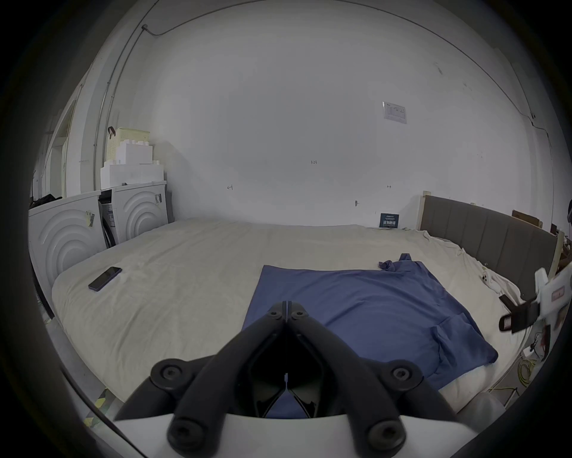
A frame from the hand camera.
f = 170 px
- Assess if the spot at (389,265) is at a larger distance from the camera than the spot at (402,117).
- no
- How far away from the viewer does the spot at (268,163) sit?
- 1189 millimetres
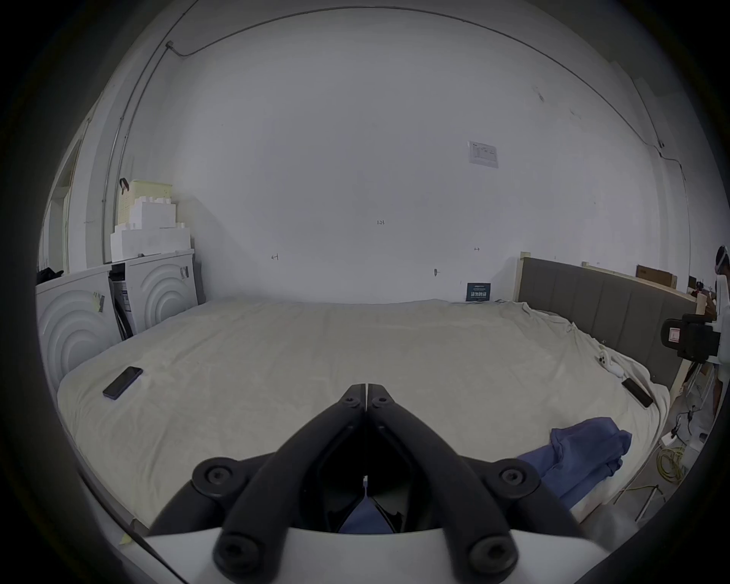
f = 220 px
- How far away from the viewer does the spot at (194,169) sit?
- 1090 millimetres
